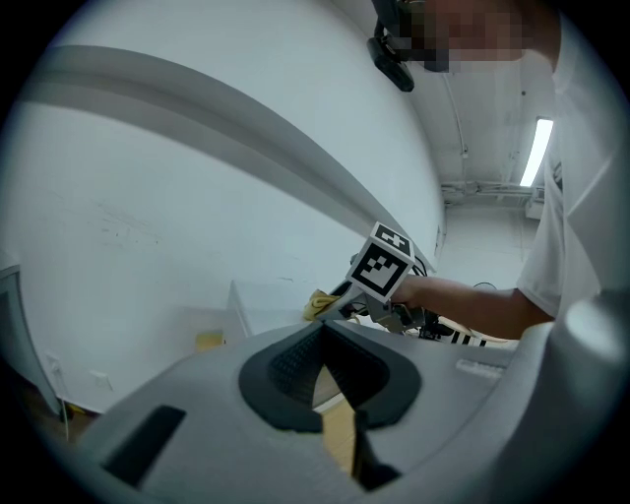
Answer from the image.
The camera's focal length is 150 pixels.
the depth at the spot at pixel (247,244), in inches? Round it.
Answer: Roughly 20 in.
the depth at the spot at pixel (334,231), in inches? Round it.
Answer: Roughly 31 in.
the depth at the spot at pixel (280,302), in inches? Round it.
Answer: Roughly 13 in.
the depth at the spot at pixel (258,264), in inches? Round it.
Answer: Roughly 22 in.
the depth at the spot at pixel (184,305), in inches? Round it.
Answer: Roughly 15 in.
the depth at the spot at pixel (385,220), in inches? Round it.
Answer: Roughly 39 in.
